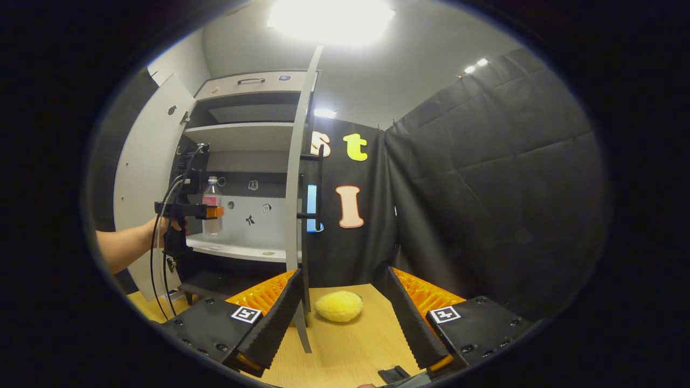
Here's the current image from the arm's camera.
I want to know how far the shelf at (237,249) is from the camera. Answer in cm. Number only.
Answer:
50.4
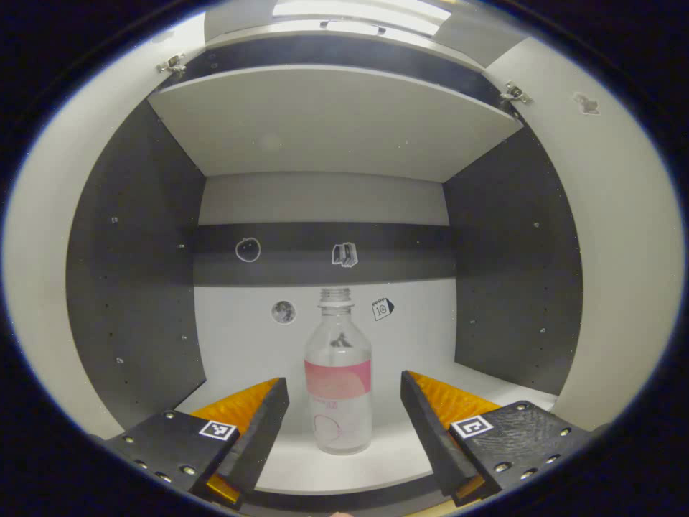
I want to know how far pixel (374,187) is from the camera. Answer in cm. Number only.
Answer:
42.3
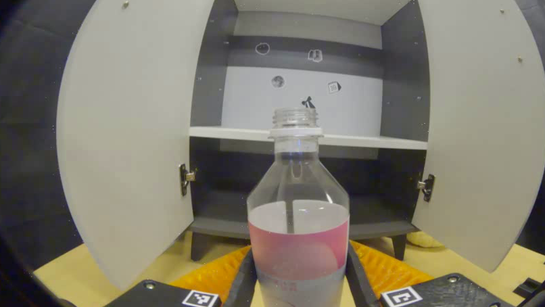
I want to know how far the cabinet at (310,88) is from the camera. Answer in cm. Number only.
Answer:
62.1
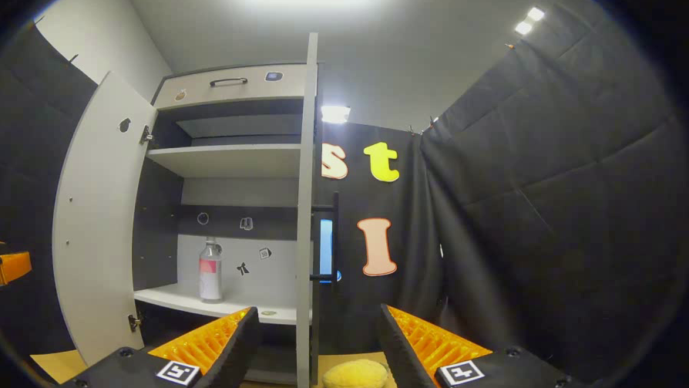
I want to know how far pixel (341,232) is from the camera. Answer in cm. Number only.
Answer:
107.5
